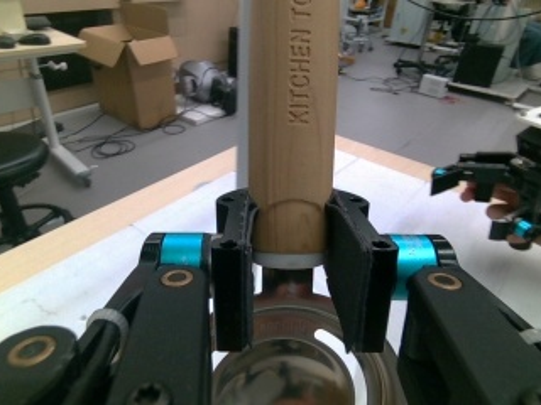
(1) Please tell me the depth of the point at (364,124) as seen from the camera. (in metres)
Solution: 2.71 metres
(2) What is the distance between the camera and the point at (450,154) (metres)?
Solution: 2.36 metres
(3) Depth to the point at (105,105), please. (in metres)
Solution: 2.44 metres
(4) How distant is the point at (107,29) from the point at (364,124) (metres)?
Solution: 1.85 metres
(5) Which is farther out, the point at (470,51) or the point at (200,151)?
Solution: the point at (470,51)
